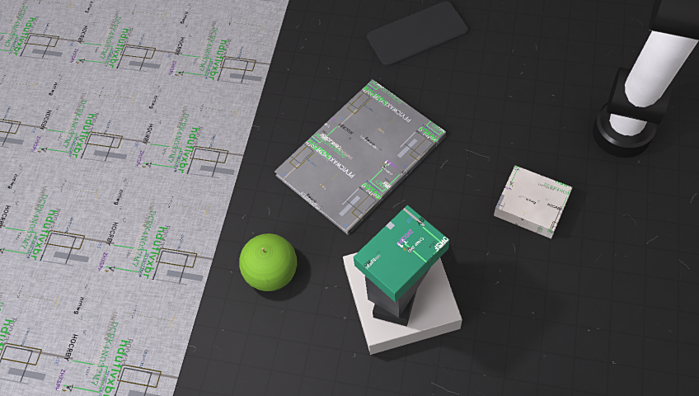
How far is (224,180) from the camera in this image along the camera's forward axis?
192.9 centimetres

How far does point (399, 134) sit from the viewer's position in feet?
3.738

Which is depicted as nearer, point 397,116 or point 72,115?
point 397,116

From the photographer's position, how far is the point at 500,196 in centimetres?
106.7

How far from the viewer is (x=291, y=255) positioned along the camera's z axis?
1.018 m

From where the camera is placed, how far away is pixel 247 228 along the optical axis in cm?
109.9

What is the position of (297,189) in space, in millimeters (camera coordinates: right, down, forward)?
(-74, -12, 1108)

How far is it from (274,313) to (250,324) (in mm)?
35

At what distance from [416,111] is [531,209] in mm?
228

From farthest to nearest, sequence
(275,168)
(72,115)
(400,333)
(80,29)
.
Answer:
(80,29) → (72,115) → (275,168) → (400,333)

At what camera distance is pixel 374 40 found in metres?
1.227

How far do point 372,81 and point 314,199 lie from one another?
215 millimetres

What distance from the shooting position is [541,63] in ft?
3.923

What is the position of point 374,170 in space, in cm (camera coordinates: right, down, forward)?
(3.6, -3.9, 111.4)

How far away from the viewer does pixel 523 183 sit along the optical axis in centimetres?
107.4

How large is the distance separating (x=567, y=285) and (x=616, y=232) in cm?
10.7

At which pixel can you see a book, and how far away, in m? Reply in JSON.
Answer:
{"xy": [360, 156], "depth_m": 1.126}

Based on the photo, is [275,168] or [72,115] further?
[72,115]
